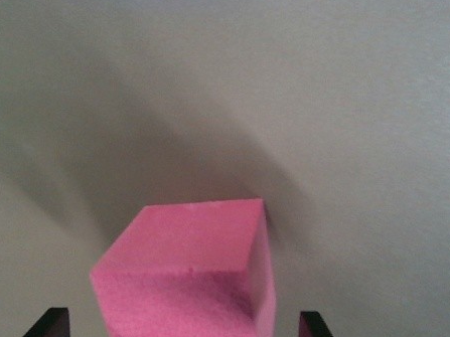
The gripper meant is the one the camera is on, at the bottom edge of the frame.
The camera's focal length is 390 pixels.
1. The distance from the gripper fingertips to the pink block is what?
4.0cm
